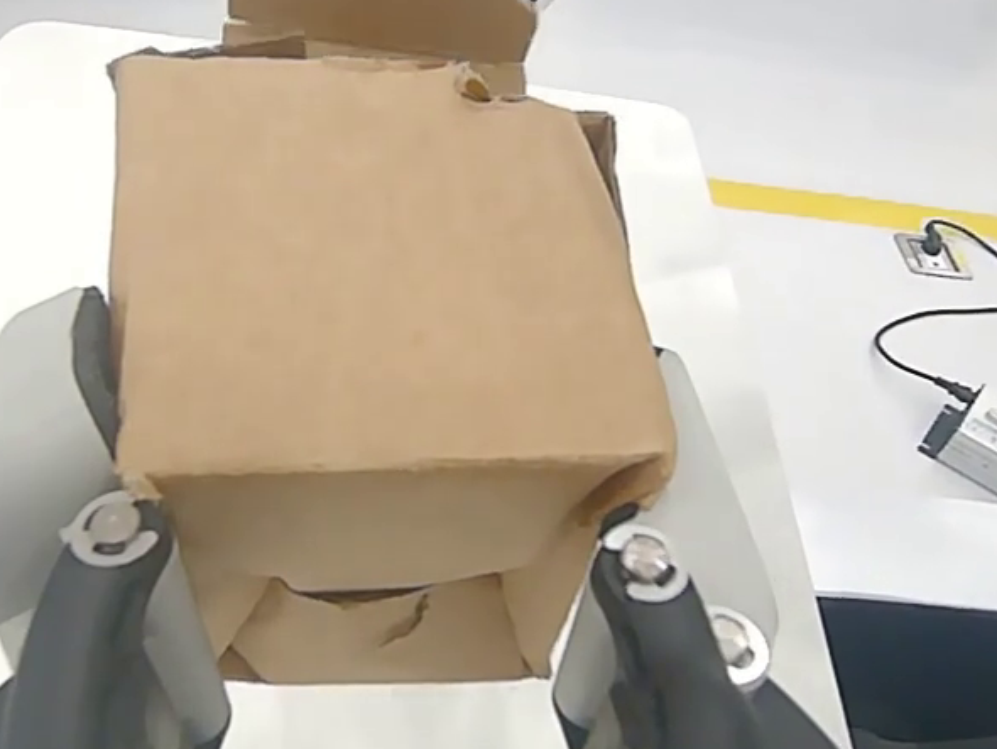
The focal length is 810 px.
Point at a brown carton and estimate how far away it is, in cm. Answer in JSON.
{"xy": [394, 398], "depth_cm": 10.0}
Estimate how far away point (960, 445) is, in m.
1.153
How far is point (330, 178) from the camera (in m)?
0.122
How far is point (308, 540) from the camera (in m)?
0.108
